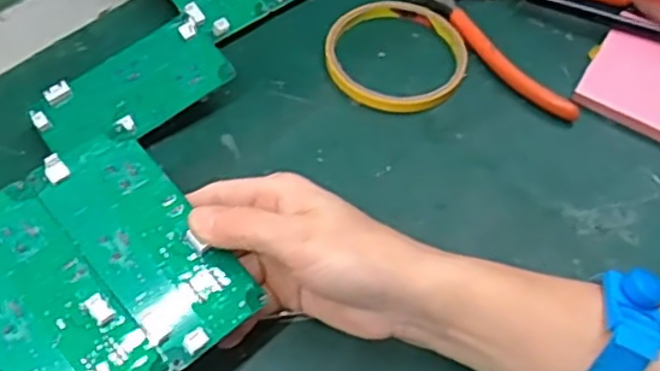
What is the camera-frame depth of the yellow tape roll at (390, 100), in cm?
44.3
